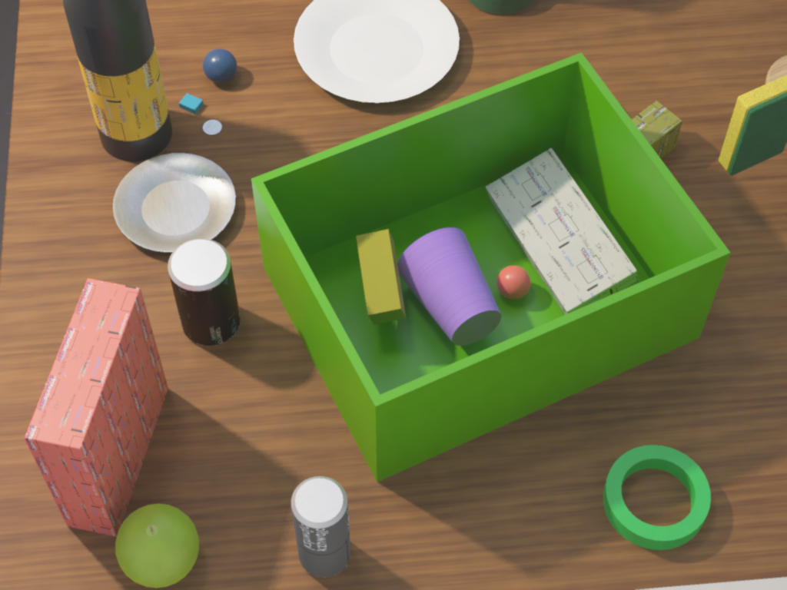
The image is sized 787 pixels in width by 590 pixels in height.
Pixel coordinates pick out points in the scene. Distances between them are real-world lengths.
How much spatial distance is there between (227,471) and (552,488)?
1.125 feet

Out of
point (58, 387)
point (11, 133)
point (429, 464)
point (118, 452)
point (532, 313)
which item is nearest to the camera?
point (58, 387)

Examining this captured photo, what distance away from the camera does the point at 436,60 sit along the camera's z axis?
1.782 m

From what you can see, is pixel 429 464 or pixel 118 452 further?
pixel 429 464

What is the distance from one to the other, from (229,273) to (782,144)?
25.24 inches

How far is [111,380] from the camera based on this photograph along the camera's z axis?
1.336 metres

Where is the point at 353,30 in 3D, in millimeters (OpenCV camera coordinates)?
(-51, -340, 1820)

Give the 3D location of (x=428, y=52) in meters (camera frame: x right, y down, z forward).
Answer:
(0.044, -0.308, 1.797)

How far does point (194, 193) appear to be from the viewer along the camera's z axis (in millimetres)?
1681

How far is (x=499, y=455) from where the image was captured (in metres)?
1.502

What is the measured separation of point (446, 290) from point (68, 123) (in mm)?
547

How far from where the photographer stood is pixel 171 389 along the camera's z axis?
1545mm

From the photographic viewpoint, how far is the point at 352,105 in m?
1.759

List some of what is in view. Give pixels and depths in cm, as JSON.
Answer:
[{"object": "ball", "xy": [220, 65], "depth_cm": 174.4}, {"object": "box", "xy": [99, 408], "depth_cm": 131.4}]

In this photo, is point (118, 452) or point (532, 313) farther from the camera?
point (532, 313)

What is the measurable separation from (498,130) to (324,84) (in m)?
0.259

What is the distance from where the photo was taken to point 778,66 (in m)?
1.775

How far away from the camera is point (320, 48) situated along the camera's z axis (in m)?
1.798
